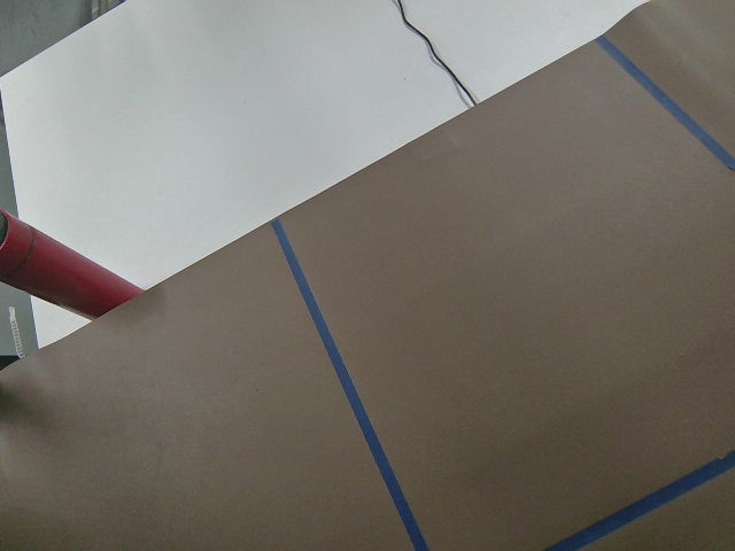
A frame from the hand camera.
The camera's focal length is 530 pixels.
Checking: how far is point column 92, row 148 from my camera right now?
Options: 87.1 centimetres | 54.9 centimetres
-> 87.1 centimetres
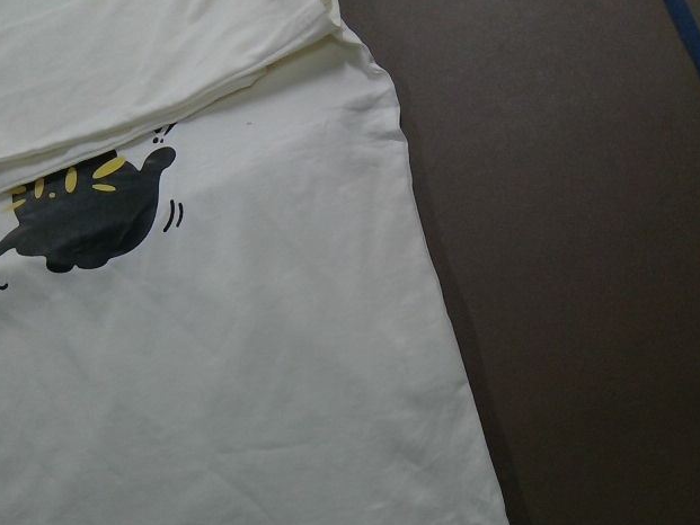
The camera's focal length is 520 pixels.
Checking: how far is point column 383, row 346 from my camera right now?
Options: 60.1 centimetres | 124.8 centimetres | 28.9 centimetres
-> 28.9 centimetres
